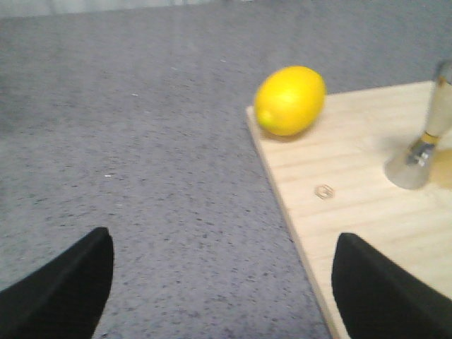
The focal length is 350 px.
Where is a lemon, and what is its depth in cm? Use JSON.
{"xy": [289, 99], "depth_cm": 33.0}
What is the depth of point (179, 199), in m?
0.34
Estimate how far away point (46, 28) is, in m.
0.55
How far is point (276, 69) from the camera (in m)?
0.49
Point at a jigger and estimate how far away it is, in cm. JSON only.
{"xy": [407, 169], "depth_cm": 32.2}
